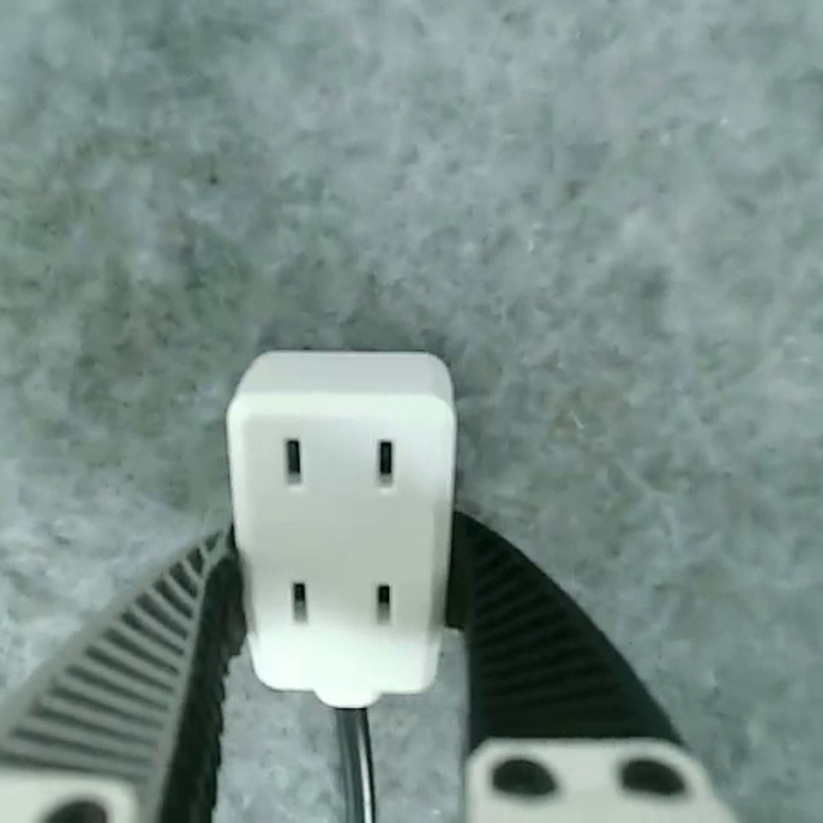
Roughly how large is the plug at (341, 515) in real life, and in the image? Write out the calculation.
Physical span ≈ 5.4 cm
Endpoints: (341, 354), (341, 707)
Span in pixels = 707 − 354 = 353 px
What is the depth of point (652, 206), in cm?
10.9
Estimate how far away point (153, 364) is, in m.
0.123
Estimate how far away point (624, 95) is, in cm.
10.5
